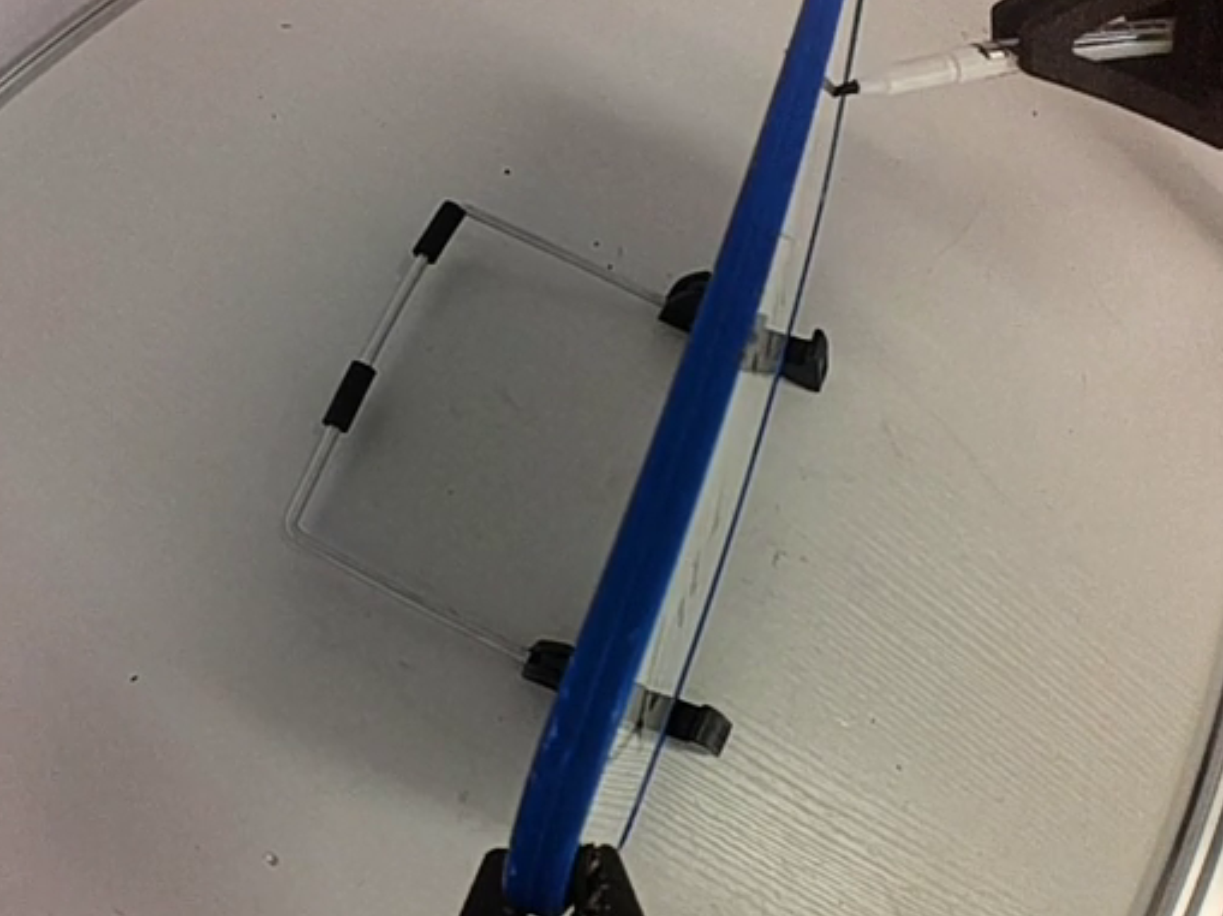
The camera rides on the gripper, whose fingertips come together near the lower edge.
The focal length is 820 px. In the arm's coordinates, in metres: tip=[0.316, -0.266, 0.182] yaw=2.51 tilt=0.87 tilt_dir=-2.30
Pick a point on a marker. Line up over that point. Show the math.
Marker: pixel (1137, 39)
Spot straight below the gripper: (499, 826)
Gap right in the image ~ 0.167 m
Gap up in the image ~ 0.192 m
Image right, in the arm's axes = (cos(yaw), sin(yaw)) = (cos(2.51), sin(2.51)) = (-0.807, 0.590)
Image up, in the arm's axes = (-sin(yaw), cos(yaw)) = (-0.590, -0.807)
Move = gap right * image right + gap up * image up = 0.167 * (-0.807, 0.590) + 0.192 * (-0.590, -0.807) = (-0.248, -0.056) m
Goal = tip + move = (0.316, -0.266) + (-0.248, -0.056) = (0.068, -0.322) m
Length of the move = sqrt((-0.248)**2 + (-0.056)**2) = 0.254 m
Lined up before the move (within 0.02 m)? 0.254 >= 0.02, so no
